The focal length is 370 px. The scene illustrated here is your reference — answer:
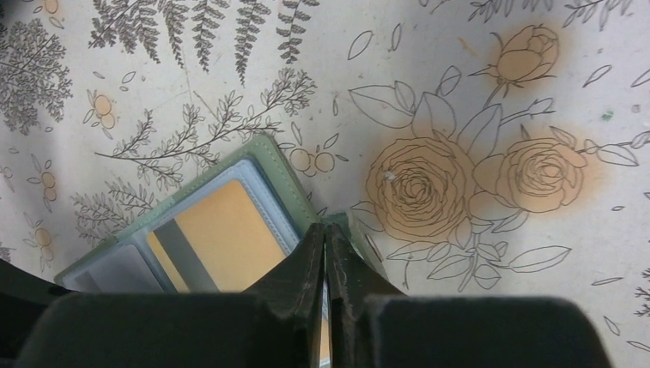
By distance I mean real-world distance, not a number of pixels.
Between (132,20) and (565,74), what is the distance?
0.567 feet

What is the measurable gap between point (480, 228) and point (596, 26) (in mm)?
73

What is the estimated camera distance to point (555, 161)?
0.404ft

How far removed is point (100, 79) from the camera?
0.579ft

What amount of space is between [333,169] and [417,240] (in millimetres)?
43

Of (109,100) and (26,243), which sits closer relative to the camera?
(109,100)

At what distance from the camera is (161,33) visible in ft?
0.528

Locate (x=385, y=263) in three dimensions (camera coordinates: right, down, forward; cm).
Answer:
(2.5, 3.2, 14.9)

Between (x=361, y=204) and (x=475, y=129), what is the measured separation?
0.164ft

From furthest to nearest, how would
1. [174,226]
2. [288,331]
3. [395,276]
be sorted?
[174,226], [395,276], [288,331]

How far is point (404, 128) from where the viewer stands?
0.137 m

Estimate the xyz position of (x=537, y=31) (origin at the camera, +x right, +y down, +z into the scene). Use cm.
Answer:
(6.8, -4.9, 11.7)

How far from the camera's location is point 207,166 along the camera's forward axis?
167 millimetres

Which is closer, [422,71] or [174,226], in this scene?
[422,71]

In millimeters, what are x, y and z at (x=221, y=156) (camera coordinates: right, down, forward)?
(-45, -12, 164)

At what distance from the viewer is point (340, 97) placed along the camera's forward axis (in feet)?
0.466

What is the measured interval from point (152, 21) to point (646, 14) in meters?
0.179

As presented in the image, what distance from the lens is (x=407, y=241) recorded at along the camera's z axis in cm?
14.5

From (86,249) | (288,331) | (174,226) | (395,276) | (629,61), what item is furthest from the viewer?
(86,249)

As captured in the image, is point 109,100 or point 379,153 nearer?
point 379,153

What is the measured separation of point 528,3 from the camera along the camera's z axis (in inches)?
4.59

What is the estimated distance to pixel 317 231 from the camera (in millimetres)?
133

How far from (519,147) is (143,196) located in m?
0.167
